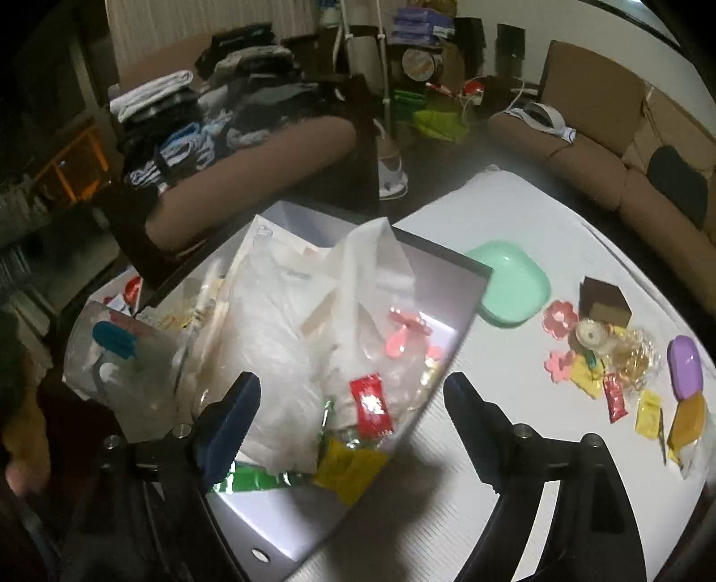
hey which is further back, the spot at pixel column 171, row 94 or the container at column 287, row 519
The spot at pixel column 171, row 94.
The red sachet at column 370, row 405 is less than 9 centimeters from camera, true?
Nope.
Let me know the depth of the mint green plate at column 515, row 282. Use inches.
Approximately 13.6 inches.
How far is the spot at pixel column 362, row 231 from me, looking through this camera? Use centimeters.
Approximately 25.9 centimeters.
